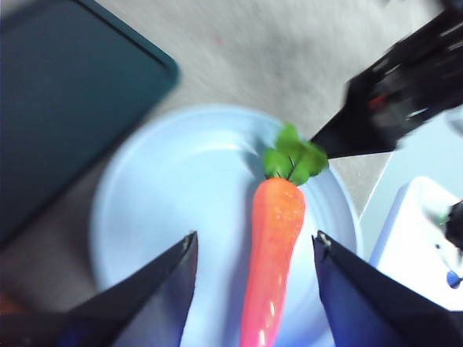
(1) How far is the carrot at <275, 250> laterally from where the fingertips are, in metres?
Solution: 0.015 metres to the right
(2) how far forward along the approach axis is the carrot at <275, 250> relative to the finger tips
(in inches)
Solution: ~5.2 inches
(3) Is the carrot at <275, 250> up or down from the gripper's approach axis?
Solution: down
